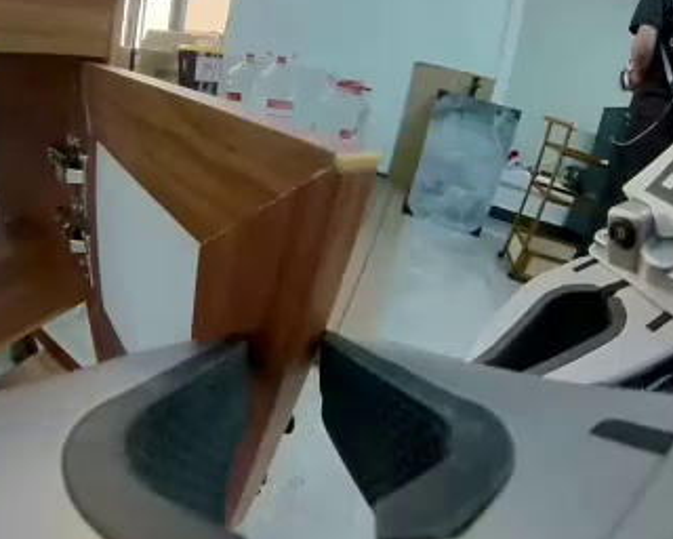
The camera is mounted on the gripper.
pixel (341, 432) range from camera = 0.11m
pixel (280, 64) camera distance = 1.61m
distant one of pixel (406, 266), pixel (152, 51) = Pixel (152, 51)
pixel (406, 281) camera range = 1.29m
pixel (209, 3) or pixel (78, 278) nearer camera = Pixel (78, 278)
